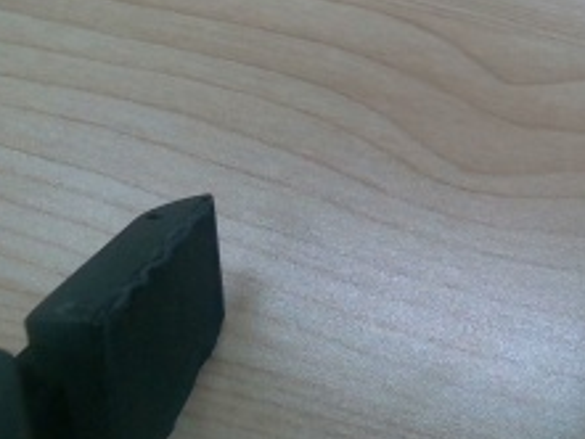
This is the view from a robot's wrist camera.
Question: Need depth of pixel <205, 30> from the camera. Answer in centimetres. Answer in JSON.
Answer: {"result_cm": 13.9}

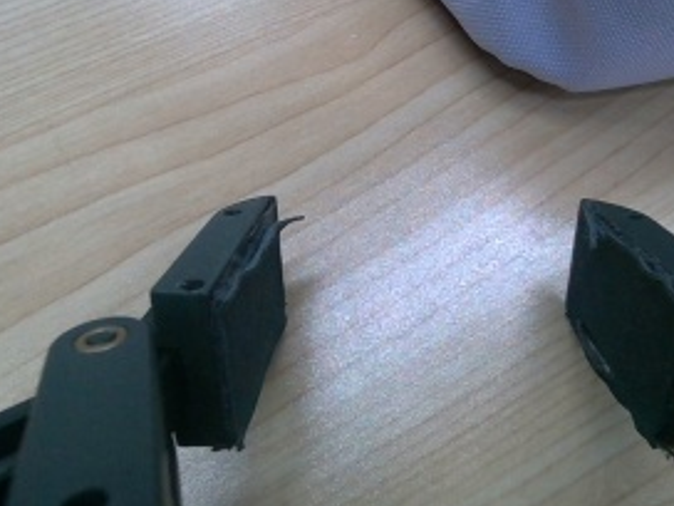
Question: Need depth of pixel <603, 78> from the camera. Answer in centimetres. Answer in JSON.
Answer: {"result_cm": 11.2}

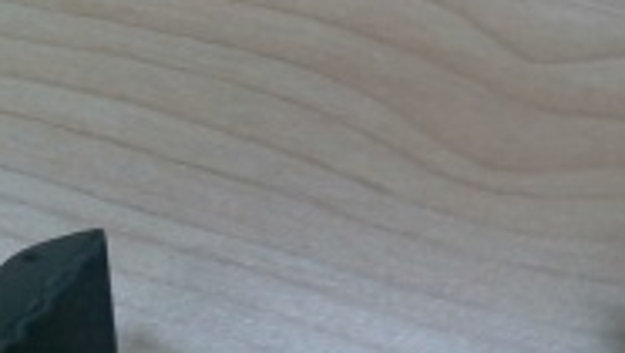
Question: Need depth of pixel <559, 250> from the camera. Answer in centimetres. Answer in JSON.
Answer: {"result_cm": 11.1}

